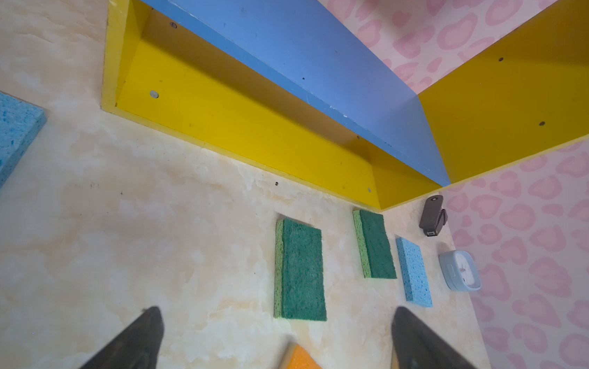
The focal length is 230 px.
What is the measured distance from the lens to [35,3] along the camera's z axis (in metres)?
0.228

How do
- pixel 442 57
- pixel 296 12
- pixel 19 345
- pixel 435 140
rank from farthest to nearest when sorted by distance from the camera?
pixel 442 57 > pixel 435 140 > pixel 296 12 > pixel 19 345

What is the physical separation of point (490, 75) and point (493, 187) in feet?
1.619

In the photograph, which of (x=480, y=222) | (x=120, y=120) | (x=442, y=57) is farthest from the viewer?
(x=480, y=222)

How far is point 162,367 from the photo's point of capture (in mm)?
194

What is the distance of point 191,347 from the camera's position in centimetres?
21.3

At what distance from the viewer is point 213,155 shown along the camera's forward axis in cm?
30.6

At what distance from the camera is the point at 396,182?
0.508 metres

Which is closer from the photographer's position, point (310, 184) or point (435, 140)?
point (310, 184)

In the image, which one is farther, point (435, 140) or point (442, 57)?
point (442, 57)

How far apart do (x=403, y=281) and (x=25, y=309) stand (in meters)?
0.545

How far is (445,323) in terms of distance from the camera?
1.779 feet

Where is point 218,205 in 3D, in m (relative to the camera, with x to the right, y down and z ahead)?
(-0.095, 0.024, 0.285)

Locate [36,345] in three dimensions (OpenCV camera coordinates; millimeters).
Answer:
(-184, 107, 151)

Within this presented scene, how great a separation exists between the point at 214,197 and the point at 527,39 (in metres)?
0.522

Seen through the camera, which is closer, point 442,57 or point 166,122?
point 166,122

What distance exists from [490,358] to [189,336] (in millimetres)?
808

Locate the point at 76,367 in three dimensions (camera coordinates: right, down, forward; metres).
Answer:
(-0.162, 0.127, 0.160)

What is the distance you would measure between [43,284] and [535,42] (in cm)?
65.8

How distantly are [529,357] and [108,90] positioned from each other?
0.971m

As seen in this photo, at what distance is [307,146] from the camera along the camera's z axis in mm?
427

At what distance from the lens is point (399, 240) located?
52.9 centimetres

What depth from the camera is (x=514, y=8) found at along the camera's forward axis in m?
0.515
